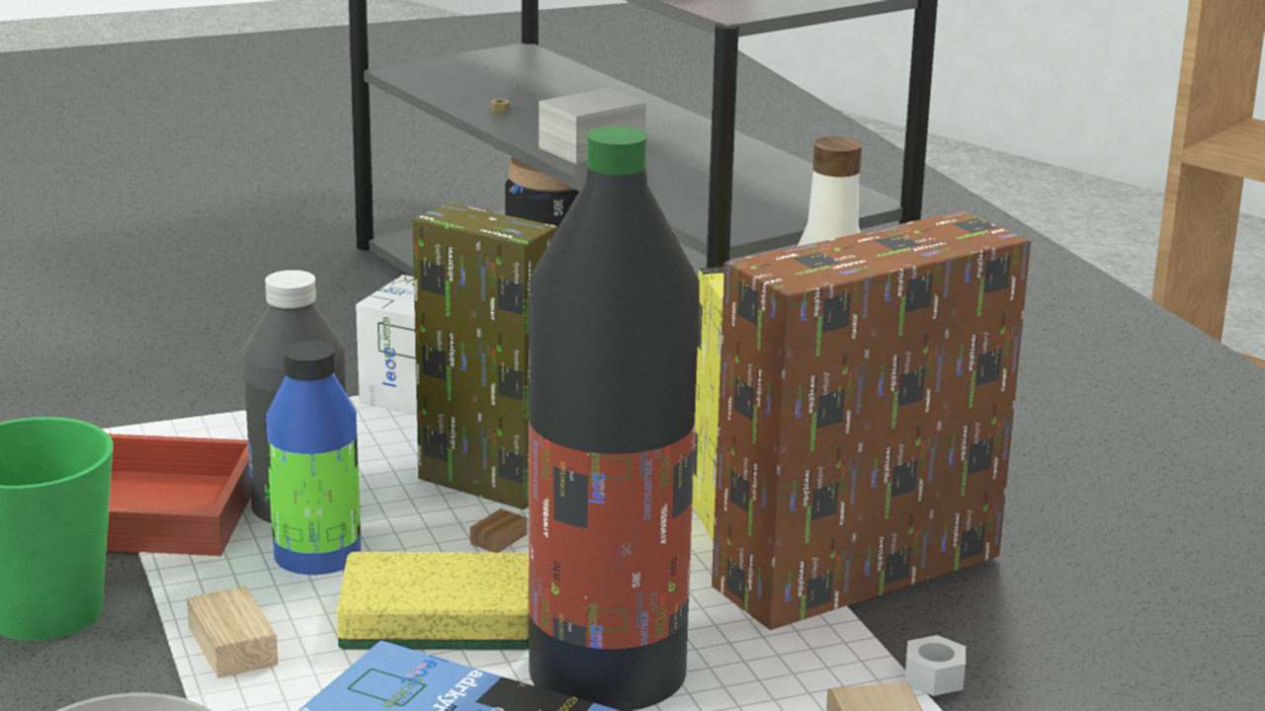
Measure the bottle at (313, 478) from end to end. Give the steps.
True size ≈ 14.2 cm
Opposite edges: (307, 340), (318, 573)
Size in the image = sqrt((318 - 307)^2 + (573 - 340)^2) = 233 px
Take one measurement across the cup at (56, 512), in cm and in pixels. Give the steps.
True size ≈ 12.7 cm
Opposite edges: (56, 418), (56, 637)
Size in the image = 637 - 418 = 219 px
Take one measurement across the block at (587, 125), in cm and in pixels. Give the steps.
True size ≈ 7.8 cm
Opposite edges: (539, 135), (645, 115)
Size in the image = sqrt((645 - 539)^2 + (135 - 115)^2) = 108 px
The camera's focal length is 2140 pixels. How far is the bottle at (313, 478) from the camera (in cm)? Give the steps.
Distance = focal length * true size / size in the image = 2140 * 14.2 / 233 = 130.4 cm
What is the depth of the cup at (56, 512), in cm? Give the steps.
Distance = focal length * true size / size in the image = 2140 * 12.7 / 219 = 124.1 cm
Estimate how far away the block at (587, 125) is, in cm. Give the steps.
Distance = focal length * true size / size in the image = 2140 * 7.8 / 108 = 154.6 cm
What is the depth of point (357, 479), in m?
1.28
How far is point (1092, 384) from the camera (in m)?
1.57
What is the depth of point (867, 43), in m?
4.77
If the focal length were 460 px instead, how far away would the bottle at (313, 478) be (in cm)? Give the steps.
Distance = focal length * true size / size in the image = 460 * 14.2 / 233 = 28.0 cm
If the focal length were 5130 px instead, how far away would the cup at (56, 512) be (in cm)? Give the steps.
Distance = focal length * true size / size in the image = 5130 * 12.7 / 219 = 297.5 cm
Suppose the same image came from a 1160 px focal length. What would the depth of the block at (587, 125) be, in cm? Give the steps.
Distance = focal length * true size / size in the image = 1160 * 7.8 / 108 = 83.8 cm
